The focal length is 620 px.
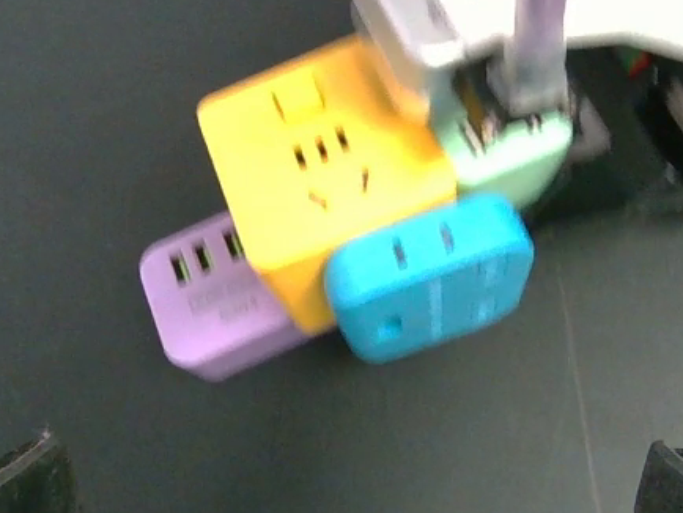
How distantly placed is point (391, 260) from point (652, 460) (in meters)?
0.081

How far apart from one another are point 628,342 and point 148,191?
209mm

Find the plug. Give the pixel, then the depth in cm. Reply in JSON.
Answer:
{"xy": [510, 147], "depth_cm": 16.2}

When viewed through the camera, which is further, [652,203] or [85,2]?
[85,2]

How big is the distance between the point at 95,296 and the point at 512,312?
17.2cm

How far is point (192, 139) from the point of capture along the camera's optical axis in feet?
0.928

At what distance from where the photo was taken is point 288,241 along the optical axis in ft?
0.526

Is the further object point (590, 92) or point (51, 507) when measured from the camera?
point (590, 92)

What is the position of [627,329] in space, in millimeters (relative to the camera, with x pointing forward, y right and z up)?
(230, 108, -28)

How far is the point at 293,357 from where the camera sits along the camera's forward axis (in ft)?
0.798

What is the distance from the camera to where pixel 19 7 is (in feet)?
1.061

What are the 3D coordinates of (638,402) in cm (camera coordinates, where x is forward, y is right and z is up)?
(22.1, 10.8, -5.3)

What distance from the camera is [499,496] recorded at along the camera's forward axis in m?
0.217

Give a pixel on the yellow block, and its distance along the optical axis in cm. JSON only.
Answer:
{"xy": [323, 169], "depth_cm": 16.6}

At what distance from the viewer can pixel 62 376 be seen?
0.829ft

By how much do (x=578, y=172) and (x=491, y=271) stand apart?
0.043m

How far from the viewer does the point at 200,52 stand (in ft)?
0.980

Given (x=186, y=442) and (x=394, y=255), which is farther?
(x=186, y=442)

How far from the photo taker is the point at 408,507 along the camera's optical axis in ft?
0.721
